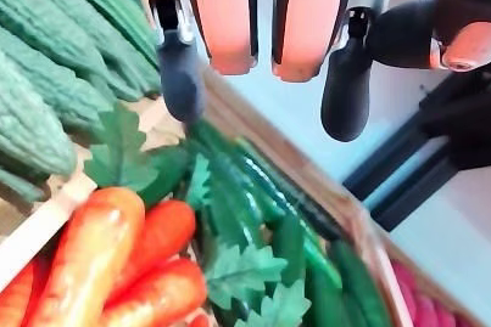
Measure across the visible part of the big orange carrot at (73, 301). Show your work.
Real span ≈ 3.0 cm
Opposite edges: (45, 288), (100, 314)
Apparent span = sqrt((100 - 45)^2 + (314 - 288)^2) = 61 px
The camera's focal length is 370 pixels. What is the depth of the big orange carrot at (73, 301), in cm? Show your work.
Distance from the camera = focal length * real span / apparent span = 370 * 3.0 / 61 = 18.2 cm
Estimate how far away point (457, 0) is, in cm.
8.4
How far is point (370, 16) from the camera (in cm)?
13.4
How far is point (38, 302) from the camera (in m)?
0.18
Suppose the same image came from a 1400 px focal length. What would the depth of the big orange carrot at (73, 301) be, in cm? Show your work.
Distance from the camera = focal length * real span / apparent span = 1400 * 3.0 / 61 = 68.9 cm
